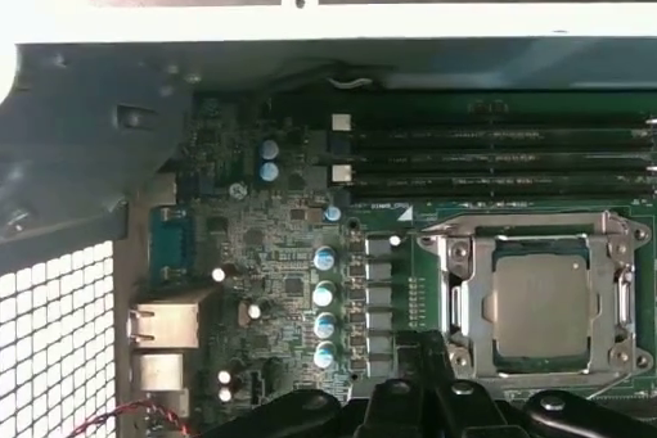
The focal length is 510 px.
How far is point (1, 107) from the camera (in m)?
0.076
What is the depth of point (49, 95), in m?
0.102
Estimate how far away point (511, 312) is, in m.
0.213
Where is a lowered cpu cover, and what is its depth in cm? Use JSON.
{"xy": [535, 226], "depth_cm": 22.0}
